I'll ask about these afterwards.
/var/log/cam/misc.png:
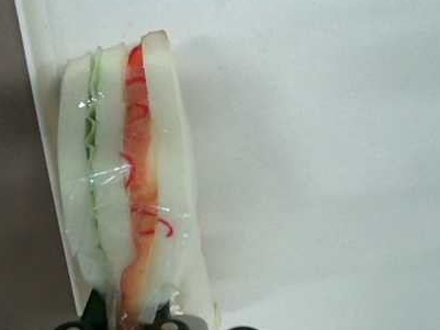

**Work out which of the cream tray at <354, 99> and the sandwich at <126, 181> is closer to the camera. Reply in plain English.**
The sandwich, it seems.

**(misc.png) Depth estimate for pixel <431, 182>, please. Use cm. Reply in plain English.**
24.2 cm.

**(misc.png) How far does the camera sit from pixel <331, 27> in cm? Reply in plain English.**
Its depth is about 21.2 cm.

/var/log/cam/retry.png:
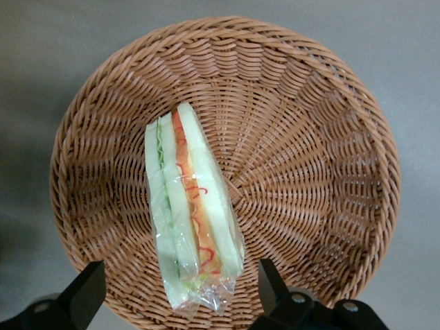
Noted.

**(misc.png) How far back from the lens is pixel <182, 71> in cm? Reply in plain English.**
It's about 20.9 cm away.

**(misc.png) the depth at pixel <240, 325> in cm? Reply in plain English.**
25.1 cm or so.

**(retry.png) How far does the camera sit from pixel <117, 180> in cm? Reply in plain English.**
That's 26.8 cm.

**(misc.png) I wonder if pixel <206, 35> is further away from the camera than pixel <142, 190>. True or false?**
true

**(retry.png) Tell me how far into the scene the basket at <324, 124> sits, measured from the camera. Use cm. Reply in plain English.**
24.2 cm from the camera.

